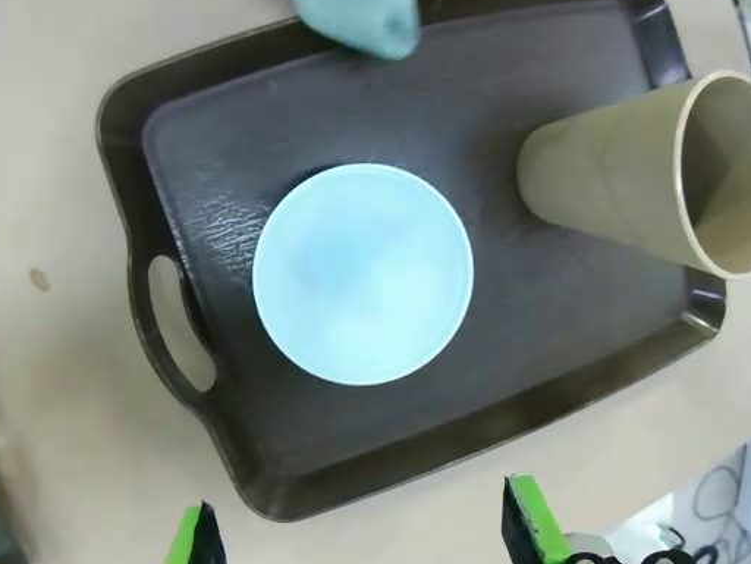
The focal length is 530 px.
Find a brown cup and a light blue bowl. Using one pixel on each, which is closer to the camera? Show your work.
Brown cup: at (644, 185), depth ≈ 19.3 cm
Light blue bowl: at (364, 297), depth ≈ 28.3 cm
Compare the depths: 19.3 < 28.3
Answer: brown cup
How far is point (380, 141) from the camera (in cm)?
31.2
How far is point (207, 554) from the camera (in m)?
0.12
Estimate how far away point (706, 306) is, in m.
0.38
